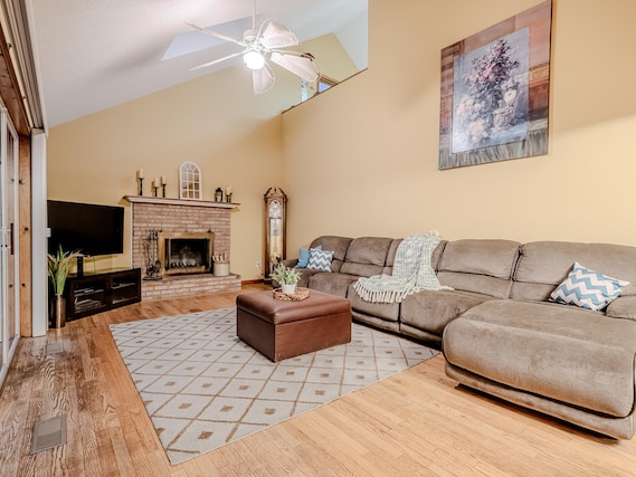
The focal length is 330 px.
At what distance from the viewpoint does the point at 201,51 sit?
3957 mm

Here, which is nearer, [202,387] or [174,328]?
[202,387]

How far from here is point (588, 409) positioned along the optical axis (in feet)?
5.20

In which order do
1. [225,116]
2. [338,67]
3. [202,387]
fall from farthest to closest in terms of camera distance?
[338,67]
[225,116]
[202,387]

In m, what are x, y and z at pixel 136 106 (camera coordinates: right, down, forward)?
(-2.67, -1.96, 5.06)

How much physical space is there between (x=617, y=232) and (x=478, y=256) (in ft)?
3.49

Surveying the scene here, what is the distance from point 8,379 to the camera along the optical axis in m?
2.30

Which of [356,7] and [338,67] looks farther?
[338,67]

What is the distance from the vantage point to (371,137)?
477 cm

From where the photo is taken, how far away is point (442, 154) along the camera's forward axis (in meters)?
3.82

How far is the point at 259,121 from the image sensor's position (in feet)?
20.7

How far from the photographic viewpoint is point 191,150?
5551mm

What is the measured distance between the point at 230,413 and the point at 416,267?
2334 millimetres

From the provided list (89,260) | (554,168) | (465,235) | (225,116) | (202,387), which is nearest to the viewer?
(202,387)

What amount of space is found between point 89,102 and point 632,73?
5.38 meters

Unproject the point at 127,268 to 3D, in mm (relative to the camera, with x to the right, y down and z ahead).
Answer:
(-2563, 406, 4630)

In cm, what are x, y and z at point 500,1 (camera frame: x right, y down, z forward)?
(185, -240, 331)

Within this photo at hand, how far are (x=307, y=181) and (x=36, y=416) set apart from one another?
15.7 feet

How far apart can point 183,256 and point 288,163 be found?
2.56 meters

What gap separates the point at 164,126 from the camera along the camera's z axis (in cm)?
529

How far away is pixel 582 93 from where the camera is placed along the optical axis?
2785 millimetres

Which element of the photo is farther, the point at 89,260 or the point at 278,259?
the point at 278,259

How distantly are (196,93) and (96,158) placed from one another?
1843 mm
